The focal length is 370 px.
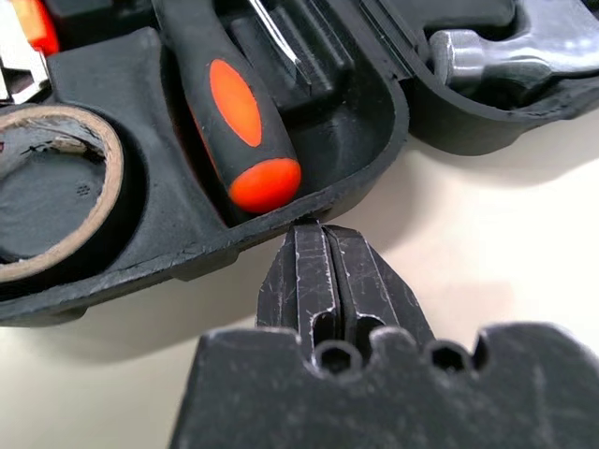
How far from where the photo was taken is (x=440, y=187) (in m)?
0.132

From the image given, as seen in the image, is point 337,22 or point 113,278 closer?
point 113,278

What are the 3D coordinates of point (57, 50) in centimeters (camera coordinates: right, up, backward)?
(-8.7, 6.3, -13.5)

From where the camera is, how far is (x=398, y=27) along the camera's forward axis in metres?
0.130

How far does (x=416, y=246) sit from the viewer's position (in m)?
0.123

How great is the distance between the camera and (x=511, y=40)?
13.5 centimetres

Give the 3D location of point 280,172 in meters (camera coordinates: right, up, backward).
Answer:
(-0.004, 0.014, -0.109)

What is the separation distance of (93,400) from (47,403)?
0.040 ft

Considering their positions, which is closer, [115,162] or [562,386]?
[562,386]

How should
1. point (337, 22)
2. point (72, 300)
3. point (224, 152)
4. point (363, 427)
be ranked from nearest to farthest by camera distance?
1. point (363, 427)
2. point (72, 300)
3. point (224, 152)
4. point (337, 22)

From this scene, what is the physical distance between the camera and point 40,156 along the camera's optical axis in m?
0.112

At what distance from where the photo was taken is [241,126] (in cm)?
11.2

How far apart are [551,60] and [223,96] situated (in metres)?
0.116

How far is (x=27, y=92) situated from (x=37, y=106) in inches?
0.89

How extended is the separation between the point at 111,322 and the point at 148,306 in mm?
11

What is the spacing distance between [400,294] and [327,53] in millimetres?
101

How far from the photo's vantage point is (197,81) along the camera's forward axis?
0.119m

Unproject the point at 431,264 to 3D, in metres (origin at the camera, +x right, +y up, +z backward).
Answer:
(0.045, -0.014, -0.121)

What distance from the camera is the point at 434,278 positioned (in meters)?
0.119

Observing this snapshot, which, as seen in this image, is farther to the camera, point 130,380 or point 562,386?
point 130,380

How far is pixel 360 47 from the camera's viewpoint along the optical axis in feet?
0.412

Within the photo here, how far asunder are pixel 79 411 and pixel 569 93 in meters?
0.184

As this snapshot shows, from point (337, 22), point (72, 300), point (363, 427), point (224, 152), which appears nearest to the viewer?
point (363, 427)
